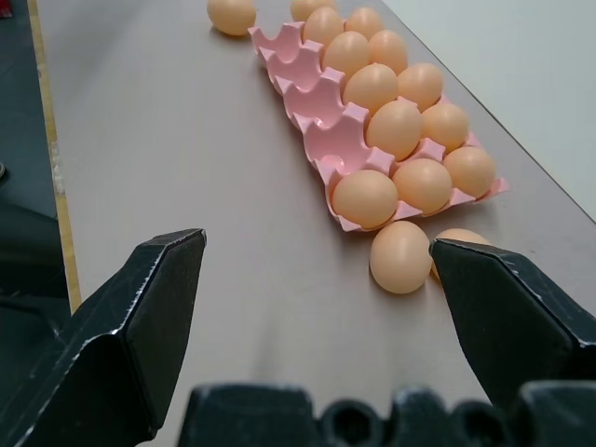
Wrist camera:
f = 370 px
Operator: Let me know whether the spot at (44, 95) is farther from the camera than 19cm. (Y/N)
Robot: Y
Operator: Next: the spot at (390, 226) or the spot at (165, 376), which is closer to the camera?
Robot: the spot at (165, 376)
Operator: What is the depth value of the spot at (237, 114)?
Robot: 32cm
